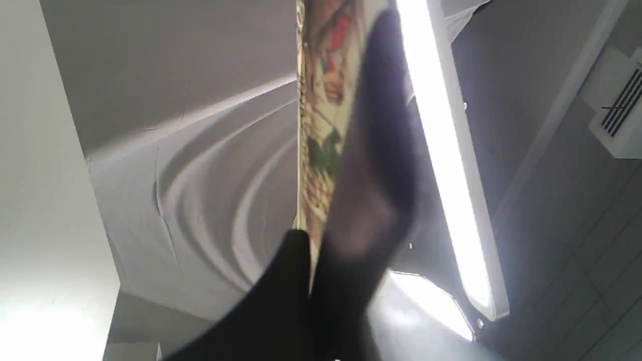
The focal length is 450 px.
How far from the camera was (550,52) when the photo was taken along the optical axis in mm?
3150

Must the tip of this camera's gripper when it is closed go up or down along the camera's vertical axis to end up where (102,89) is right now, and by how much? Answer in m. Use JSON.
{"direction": "up", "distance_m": 0.128}

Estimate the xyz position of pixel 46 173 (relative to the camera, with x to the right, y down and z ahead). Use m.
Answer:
(-0.339, 0.025, 0.573)

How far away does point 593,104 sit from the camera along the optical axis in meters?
3.07

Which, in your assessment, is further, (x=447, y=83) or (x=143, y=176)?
(x=143, y=176)

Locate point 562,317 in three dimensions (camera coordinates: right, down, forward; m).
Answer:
(2.186, 1.451, 4.041)

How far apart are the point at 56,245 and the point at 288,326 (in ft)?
2.13

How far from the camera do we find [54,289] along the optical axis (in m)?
0.61

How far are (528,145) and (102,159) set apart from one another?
11.324ft

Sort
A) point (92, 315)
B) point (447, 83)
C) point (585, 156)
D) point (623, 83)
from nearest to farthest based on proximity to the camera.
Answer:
1. point (447, 83)
2. point (92, 315)
3. point (623, 83)
4. point (585, 156)

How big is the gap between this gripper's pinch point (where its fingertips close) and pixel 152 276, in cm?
92.4

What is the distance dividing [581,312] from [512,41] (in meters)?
2.41

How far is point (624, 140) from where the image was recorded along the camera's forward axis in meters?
2.90

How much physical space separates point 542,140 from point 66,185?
137.96 inches

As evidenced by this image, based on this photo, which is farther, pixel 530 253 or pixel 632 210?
pixel 530 253

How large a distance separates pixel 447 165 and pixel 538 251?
4181 mm

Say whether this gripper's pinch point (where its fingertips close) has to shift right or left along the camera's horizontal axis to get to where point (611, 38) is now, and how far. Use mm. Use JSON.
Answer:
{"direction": "right", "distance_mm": 1847}

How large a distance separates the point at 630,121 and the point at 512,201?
1.22 meters

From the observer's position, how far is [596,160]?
128.91 inches

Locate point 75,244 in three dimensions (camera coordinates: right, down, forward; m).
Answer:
(-0.359, 0.135, 0.683)

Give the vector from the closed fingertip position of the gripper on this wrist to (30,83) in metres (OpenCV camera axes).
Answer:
(-0.330, -0.111, 0.403)

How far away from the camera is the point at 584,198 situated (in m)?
3.46

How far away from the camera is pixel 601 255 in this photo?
3565mm

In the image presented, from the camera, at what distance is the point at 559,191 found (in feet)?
11.66

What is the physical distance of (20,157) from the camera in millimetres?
501

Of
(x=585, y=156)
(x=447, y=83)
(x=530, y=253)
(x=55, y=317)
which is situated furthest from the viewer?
(x=530, y=253)

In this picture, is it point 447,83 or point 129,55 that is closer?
point 447,83
